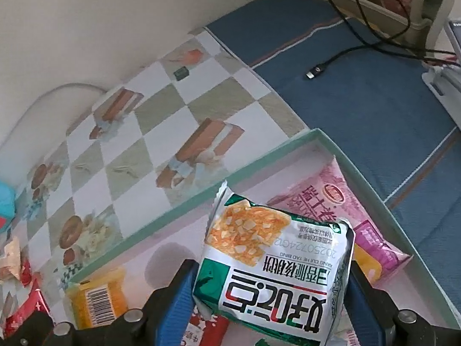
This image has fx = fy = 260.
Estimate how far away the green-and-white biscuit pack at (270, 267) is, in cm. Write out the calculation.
Actual size ~ 6.1 cm
Edges: (203, 246), (345, 291)
Size in pixels = sqrt((345 - 203)**2 + (291 - 246)**2) = 149 px
Distance = focal length * actual size / size in pixels = 260 * 6.1 / 149 = 10.6 cm
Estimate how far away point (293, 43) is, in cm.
30.6
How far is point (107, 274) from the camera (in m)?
0.21
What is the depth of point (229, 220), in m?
0.11
